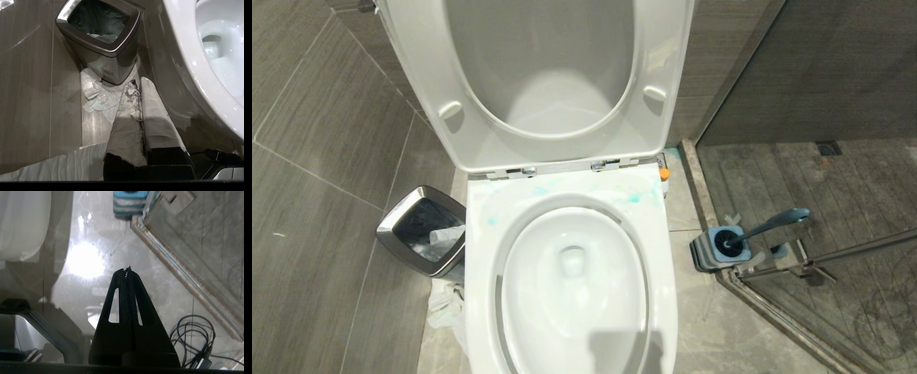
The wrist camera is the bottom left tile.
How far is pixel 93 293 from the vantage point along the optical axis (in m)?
0.618

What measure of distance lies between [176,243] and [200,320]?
306 mm

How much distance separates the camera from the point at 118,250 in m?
0.628

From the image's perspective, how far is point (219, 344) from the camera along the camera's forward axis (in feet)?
2.072

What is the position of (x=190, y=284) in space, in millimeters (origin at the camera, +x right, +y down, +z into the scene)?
(243, 8, 600)

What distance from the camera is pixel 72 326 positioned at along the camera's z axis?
617 mm

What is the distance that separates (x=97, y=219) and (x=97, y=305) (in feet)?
1.064

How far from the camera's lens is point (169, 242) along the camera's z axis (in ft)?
1.908

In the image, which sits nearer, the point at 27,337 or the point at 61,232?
the point at 27,337

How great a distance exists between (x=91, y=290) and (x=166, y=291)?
0.931 feet

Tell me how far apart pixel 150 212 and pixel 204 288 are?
0.327 metres

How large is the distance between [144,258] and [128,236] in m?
0.101

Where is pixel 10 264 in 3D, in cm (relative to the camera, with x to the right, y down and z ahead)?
(-43.3, -6.9, 59.5)

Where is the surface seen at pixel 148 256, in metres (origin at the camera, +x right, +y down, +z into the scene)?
(0.100, -0.103, 0.635)

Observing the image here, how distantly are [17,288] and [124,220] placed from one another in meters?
0.507

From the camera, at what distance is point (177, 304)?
2.075 ft

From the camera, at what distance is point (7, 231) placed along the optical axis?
34.1 cm

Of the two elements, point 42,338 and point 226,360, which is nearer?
point 42,338

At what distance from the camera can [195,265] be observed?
0.593m

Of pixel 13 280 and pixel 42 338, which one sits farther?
pixel 13 280

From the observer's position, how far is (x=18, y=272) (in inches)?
23.63
